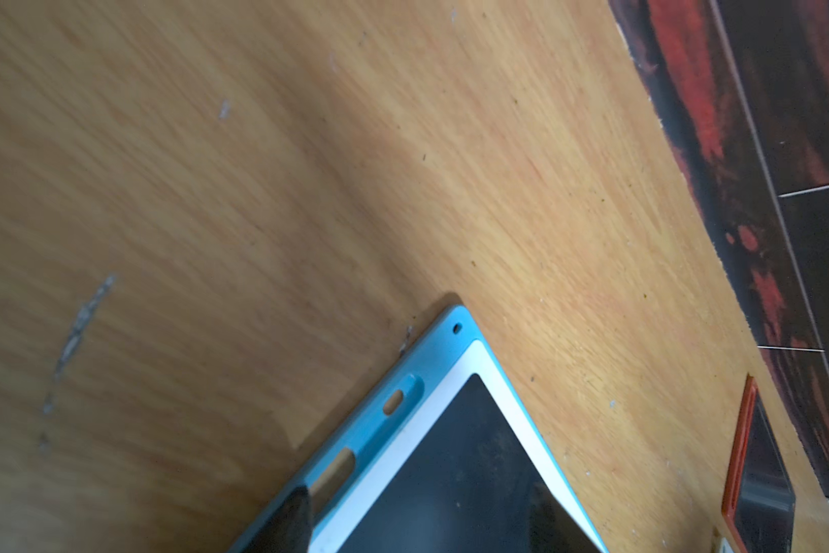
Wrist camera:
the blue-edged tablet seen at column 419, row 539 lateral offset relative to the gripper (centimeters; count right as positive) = 0.2
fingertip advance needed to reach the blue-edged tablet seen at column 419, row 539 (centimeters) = 1.2
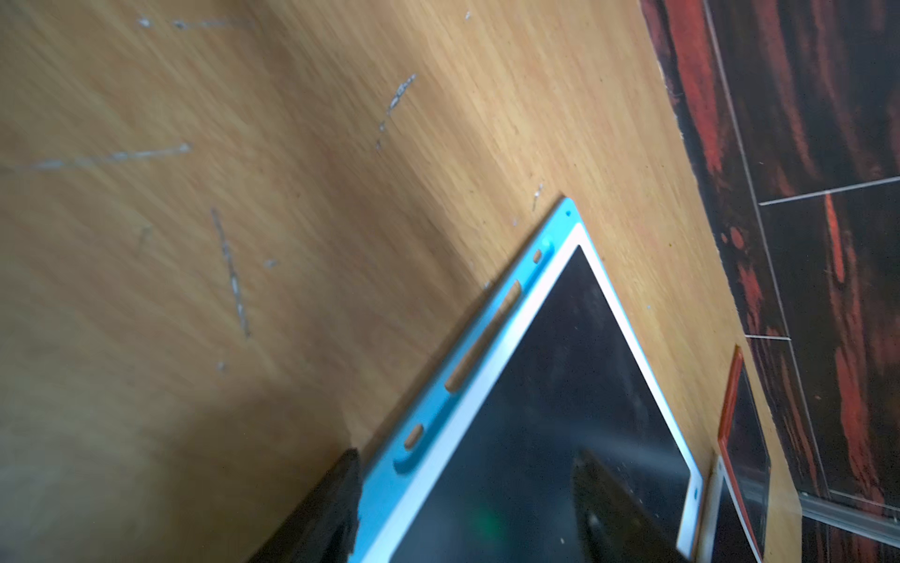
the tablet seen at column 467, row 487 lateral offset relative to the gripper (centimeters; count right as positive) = 0.2
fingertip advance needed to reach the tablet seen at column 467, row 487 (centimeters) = 1.8
